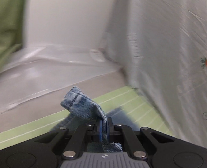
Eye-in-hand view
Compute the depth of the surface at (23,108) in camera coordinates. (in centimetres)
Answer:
Around 27 cm.
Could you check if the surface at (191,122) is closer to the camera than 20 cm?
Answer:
nope
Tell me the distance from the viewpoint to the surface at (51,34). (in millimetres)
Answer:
400 mm.
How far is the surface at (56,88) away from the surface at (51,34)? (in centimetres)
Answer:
I get 22 cm.
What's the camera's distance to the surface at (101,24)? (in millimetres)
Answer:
It's 512 mm away.
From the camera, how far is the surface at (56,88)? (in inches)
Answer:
14 in, roughly.
